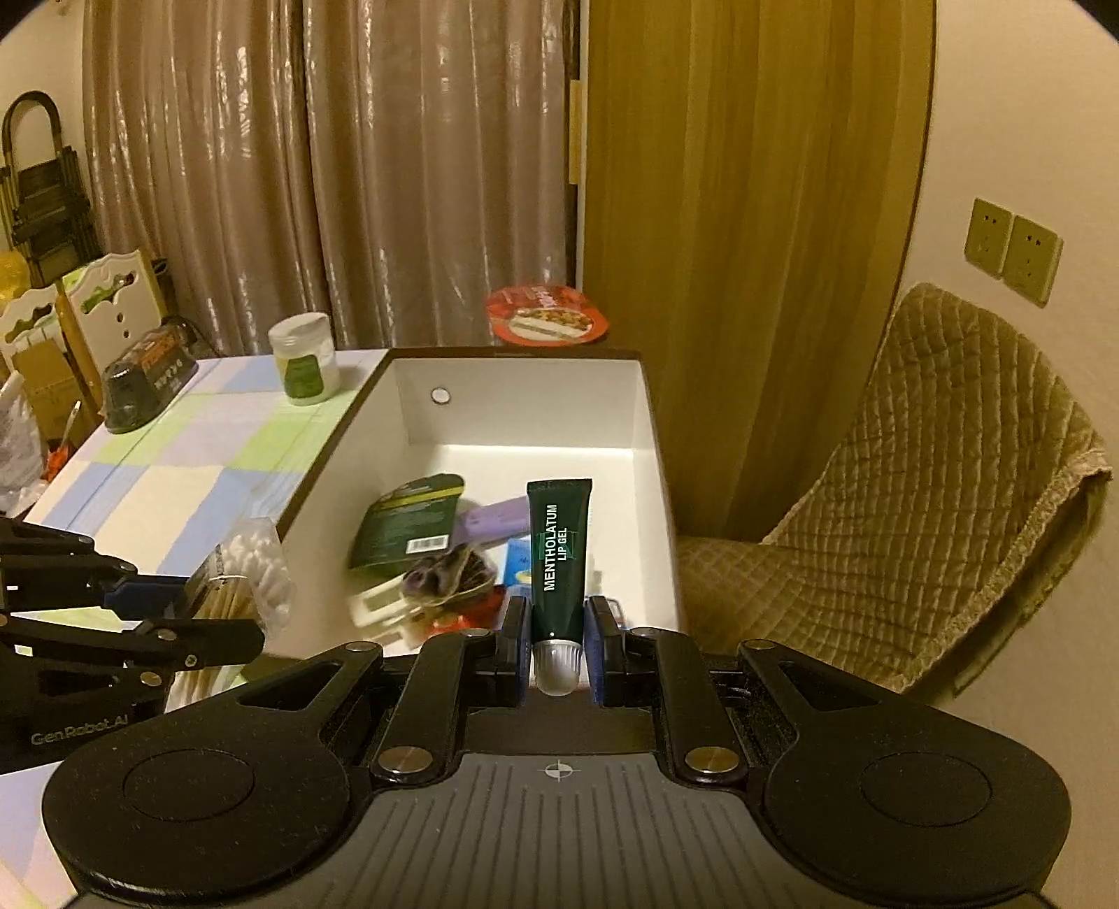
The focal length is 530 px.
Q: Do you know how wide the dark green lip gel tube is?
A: 1.4 cm
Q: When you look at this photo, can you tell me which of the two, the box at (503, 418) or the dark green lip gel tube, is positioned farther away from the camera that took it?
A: The box
